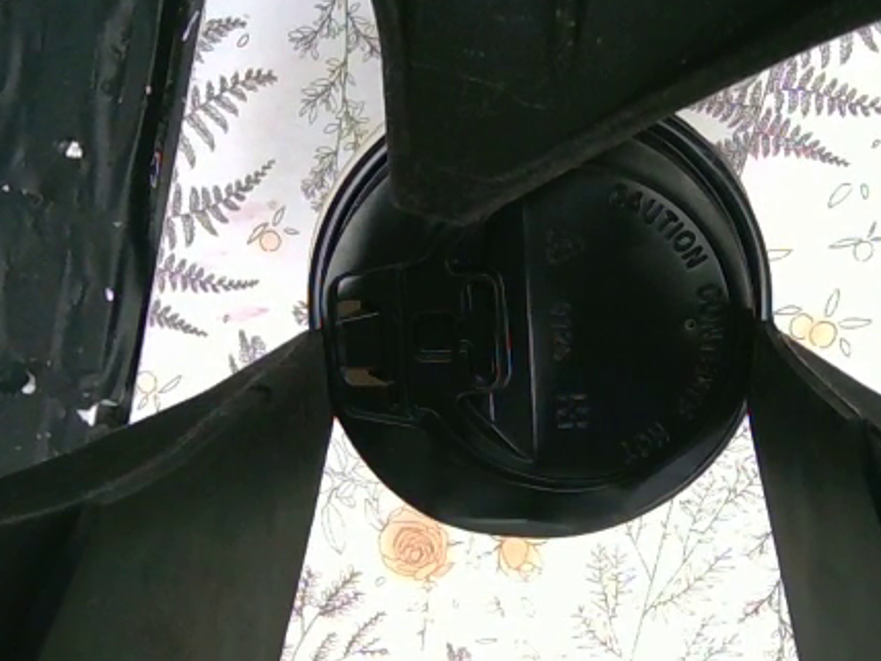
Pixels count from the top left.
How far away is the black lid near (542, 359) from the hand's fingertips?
0.5 centimeters.
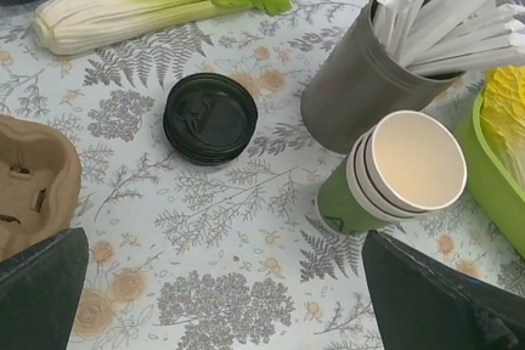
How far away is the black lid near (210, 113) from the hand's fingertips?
34.9 centimeters.
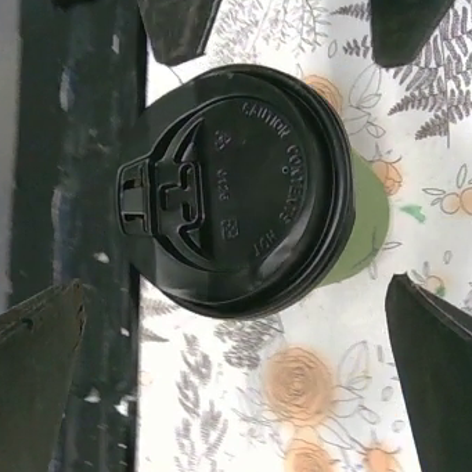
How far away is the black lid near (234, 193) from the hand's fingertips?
4.1 centimeters.
